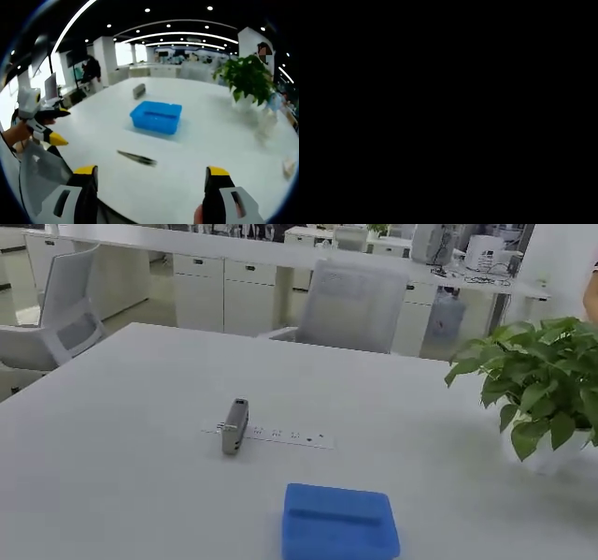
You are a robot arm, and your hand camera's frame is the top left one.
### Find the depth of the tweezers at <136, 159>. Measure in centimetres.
25.2

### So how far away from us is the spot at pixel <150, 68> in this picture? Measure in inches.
103.1

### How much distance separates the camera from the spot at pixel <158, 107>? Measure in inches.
16.2

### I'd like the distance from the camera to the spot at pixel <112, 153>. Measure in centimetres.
27.1

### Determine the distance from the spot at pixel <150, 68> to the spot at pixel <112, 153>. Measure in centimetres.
283.4

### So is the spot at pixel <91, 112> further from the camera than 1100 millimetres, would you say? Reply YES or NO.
NO.

